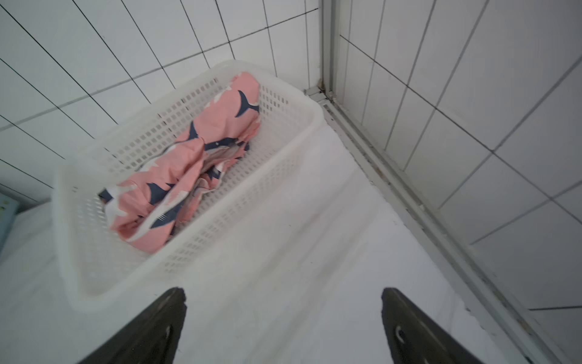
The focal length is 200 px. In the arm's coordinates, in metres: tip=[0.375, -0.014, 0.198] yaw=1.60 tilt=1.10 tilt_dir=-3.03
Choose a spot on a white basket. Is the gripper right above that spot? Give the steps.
White basket: at (102, 264)
Going straight down, the gripper lands at: (310, 325)
Gap right in the image ≈ -0.243 m
Gap up in the image ≈ 0.053 m
Image right, in the arm's axes = (cos(yaw), sin(yaw)) = (cos(1.60), sin(1.60)) = (-0.029, 1.000)
Image up, in the arm's axes = (-sin(yaw), cos(yaw)) = (-1.000, -0.029)
Move = gap right × image right + gap up × image up = -0.243 × (-0.029, 1.000) + 0.053 × (-1.000, -0.029) = (-0.046, -0.245) m
Target = tip + move = (0.375, -0.014) + (-0.046, -0.245) = (0.329, -0.259) m
Length of the move = √((-0.046)² + (-0.245)²) = 0.249 m
Lined up (within 0.02 m)? 0.249 ≥ 0.02, so no
